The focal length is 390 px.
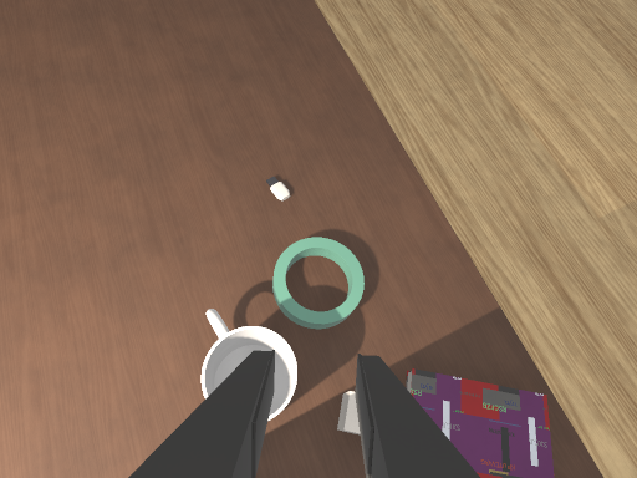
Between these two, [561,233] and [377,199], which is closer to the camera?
[377,199]

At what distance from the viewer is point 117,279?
16.98 inches

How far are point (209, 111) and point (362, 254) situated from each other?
0.29 m

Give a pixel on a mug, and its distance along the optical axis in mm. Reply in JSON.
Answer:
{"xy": [239, 349], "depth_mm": 413}

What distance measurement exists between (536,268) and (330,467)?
108.9cm

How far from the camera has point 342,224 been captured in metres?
0.50

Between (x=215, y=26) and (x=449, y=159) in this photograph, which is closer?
(x=215, y=26)

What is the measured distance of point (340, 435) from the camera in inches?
15.54

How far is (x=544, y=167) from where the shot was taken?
4.644 feet

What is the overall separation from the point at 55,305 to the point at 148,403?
0.477 ft

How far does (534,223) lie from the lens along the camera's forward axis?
1301 millimetres

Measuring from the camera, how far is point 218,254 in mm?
460

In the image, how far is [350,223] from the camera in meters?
0.50

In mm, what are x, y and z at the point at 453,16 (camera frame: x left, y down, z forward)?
(-596, -980, 1728)

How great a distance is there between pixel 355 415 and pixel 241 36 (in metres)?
0.57

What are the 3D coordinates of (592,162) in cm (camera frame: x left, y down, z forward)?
(-102.2, -28.5, 146.0)

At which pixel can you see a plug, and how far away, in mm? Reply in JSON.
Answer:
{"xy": [278, 188], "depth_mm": 498}

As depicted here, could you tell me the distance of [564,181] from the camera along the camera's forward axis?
140.0 cm

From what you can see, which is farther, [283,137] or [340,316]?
[283,137]
